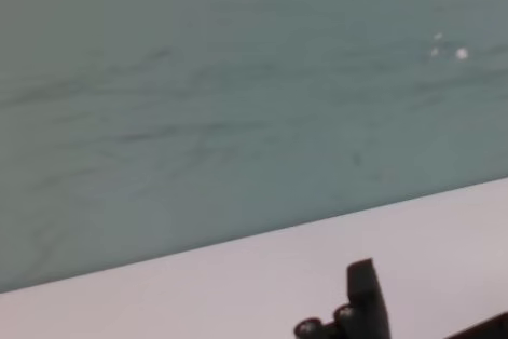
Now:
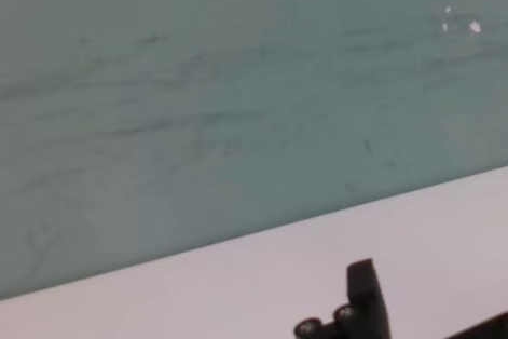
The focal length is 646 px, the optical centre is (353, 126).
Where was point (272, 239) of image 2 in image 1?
[265, 242]
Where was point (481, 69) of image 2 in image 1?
[464, 92]
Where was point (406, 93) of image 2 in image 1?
[394, 111]
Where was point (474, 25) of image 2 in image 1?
[461, 51]
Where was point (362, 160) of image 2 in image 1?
[352, 172]
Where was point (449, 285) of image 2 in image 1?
[430, 290]
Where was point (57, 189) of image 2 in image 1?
[67, 189]
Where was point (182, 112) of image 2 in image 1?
[187, 121]
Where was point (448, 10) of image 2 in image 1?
[437, 36]
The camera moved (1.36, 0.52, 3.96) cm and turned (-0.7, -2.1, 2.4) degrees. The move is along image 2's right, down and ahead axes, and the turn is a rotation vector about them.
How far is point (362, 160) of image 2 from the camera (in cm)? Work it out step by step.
In image 1: (352, 172)
Lens distortion: small
Corrected for the turn = (352, 172) rotated by (0.7, 2.1, -2.4) degrees = (377, 164)
Shift in x = 377 - 362 = 15 px
Pixels from centre = 377 - 353 = 24 px
Depth = (focal length * move right - pixels from centre * move ahead) / shift = (646 * 1.36 - 24 * 3.96) / 15 = (878.56 - 95.04) / 15 = 783.52 / 15 = 52.2 cm
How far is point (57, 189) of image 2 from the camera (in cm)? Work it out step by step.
In image 1: (67, 189)
Lens distortion: small
Corrected for the turn = (67, 189) rotated by (0.7, 2.1, -2.4) degrees = (98, 191)
Shift in x = 98 - 57 = 41 px
Pixels from centre = 98 - 353 = -255 px
Depth = (focal length * move right - pixels from centre * move ahead) / shift = (646 * 1.36 - (-255) * 3.96) / 41 = (878.56 - (-1009.8)) / 41 = 1888.36 / 41 = 46.1 cm
